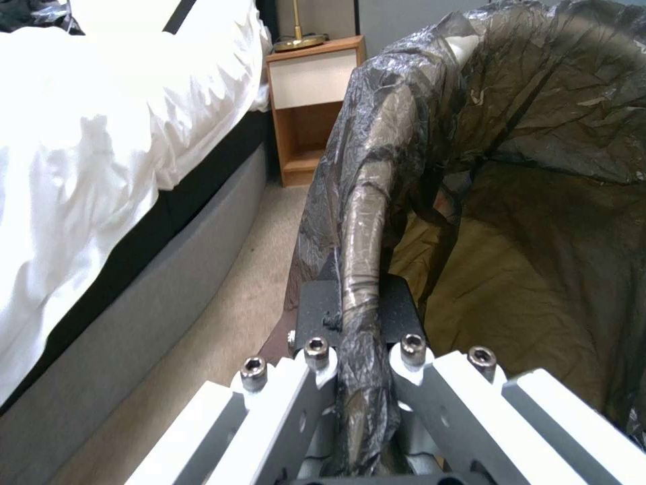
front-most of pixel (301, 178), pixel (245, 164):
pixel (245, 164)
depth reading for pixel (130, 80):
64.4 cm
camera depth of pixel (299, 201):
129.9 cm
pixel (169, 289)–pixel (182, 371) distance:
14.4 cm
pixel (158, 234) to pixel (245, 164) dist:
41.7 cm
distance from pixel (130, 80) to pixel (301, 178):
85.9 cm
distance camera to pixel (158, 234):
75.0 cm
